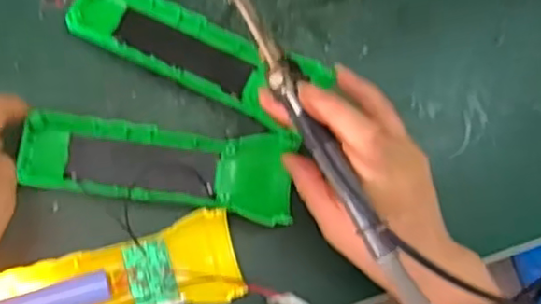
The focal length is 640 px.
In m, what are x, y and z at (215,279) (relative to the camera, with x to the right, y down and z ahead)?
(-0.031, 0.072, 0.361)

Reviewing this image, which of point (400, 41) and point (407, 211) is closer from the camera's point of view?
point (407, 211)

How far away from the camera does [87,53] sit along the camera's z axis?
39.6 centimetres

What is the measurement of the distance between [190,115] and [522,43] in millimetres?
236

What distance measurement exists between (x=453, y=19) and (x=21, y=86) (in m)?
0.290

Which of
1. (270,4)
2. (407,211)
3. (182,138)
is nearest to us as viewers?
(407,211)

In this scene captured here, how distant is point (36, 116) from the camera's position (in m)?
0.367

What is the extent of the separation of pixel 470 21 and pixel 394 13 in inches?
2.11

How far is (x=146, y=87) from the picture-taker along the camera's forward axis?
0.401 metres

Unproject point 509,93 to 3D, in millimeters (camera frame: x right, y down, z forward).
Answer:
(161, -39, 457)

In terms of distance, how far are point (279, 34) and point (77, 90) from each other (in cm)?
13.6

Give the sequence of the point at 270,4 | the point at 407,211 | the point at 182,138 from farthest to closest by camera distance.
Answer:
the point at 270,4 → the point at 182,138 → the point at 407,211

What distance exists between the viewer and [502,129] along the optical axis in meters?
0.447

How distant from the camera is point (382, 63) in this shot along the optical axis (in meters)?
0.441

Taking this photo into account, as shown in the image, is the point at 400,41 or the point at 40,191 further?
the point at 400,41

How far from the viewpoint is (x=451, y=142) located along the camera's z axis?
43.9 centimetres

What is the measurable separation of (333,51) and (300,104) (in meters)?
0.112

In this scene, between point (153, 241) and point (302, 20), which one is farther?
point (302, 20)

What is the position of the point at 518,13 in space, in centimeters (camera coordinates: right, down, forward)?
(16.9, -9.5, 46.7)

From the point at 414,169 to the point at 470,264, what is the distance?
0.066 metres

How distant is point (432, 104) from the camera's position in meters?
0.440

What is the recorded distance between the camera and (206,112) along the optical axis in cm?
40.7

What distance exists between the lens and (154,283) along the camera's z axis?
1.161ft
